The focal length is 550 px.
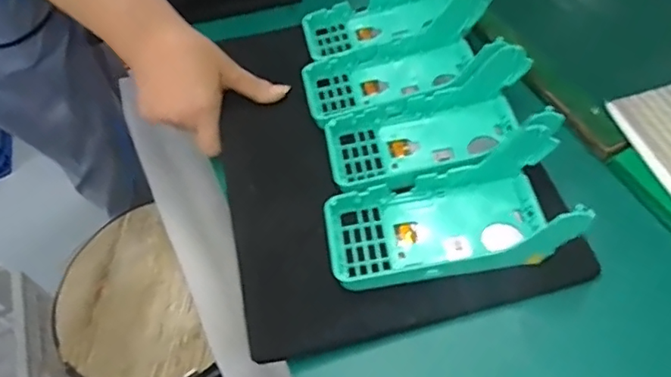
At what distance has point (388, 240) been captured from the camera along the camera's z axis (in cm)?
41.4

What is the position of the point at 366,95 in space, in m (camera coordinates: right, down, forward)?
(0.028, -0.084, 0.500)

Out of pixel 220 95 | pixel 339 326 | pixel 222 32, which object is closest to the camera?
pixel 339 326

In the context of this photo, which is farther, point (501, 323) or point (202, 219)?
point (202, 219)

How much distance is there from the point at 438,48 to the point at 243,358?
39.8cm

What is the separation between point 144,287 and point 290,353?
1.427 ft

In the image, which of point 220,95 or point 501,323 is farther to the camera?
point 220,95

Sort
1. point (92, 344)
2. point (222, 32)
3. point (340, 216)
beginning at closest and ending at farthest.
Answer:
point (340, 216) < point (222, 32) < point (92, 344)

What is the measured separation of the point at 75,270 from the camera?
2.560ft

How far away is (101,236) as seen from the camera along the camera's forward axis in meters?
0.796

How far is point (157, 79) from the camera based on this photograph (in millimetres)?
476

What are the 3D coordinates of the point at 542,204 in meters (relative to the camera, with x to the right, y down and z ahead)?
(0.152, 0.011, 0.405)

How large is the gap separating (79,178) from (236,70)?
0.604 m

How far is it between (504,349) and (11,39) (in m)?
0.717

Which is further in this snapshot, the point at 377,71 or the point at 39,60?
the point at 39,60

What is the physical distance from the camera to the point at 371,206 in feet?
1.402

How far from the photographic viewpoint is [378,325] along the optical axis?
1.263ft

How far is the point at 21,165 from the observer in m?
1.504

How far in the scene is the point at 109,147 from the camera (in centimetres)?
94.8

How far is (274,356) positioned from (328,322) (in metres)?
0.043

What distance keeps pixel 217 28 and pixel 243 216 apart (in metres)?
0.267

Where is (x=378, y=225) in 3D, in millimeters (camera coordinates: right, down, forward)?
(33, 28, 422)

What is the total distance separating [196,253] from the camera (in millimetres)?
729
